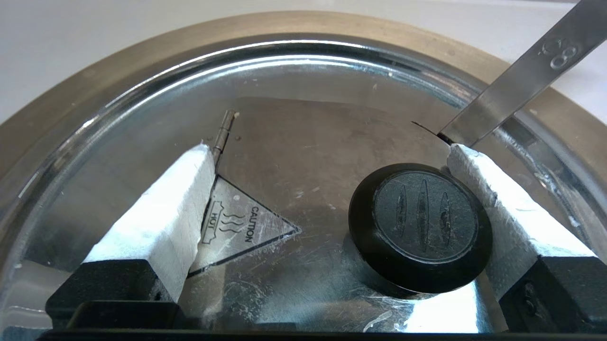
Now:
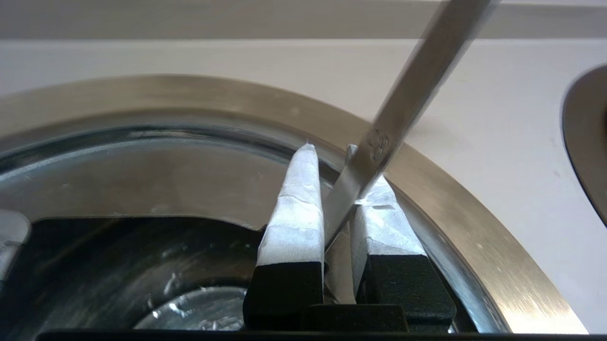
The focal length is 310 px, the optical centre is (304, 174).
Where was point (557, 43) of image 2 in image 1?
out of view
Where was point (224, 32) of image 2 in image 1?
out of view
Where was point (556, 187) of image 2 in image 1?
out of view
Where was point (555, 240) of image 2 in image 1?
out of view
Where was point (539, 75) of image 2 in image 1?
out of view
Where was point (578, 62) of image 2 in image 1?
out of view
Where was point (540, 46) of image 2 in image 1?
out of view
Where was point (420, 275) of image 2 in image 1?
on the gripper
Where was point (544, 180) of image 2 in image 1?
out of view
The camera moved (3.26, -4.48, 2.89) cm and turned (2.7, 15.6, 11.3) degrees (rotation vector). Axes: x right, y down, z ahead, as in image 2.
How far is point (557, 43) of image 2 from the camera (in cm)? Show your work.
Match in image 1: out of view, so can't triangulate
Depth ≈ 26.5 cm
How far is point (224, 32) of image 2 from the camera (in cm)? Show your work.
Match in image 1: out of view, so can't triangulate
Depth ≈ 20.8 cm
